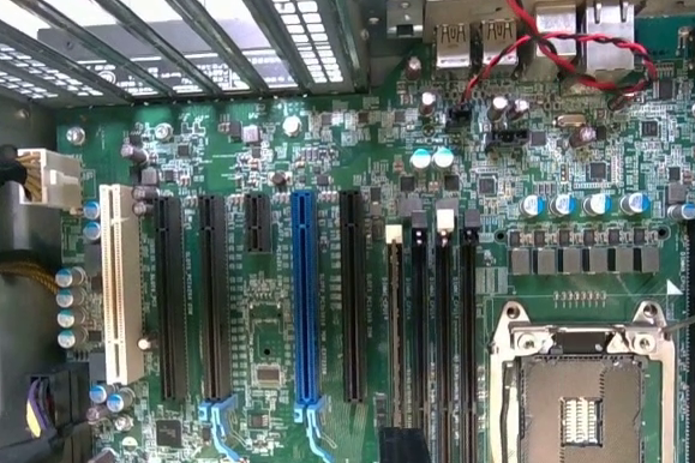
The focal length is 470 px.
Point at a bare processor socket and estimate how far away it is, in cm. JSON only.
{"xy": [581, 416], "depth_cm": 20.1}
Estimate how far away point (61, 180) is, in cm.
19.8
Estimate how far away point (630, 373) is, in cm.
19.7
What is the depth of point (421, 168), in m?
0.196
